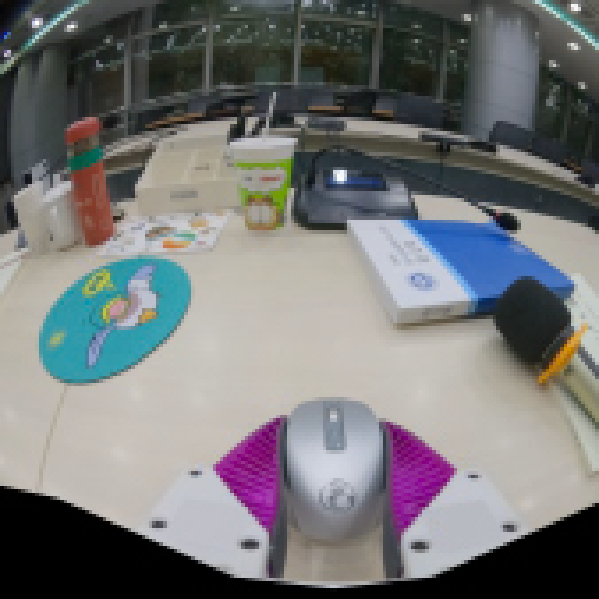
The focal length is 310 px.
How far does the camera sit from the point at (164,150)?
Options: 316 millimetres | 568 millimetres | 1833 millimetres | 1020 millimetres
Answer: 568 millimetres
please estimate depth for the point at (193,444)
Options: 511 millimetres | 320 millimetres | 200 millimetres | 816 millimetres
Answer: 200 millimetres
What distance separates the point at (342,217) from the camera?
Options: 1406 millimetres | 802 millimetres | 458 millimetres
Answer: 458 millimetres
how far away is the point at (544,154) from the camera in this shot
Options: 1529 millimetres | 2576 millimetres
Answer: 2576 millimetres
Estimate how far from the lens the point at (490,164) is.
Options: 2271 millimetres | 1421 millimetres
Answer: 1421 millimetres
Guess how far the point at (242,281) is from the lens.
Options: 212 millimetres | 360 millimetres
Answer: 360 millimetres
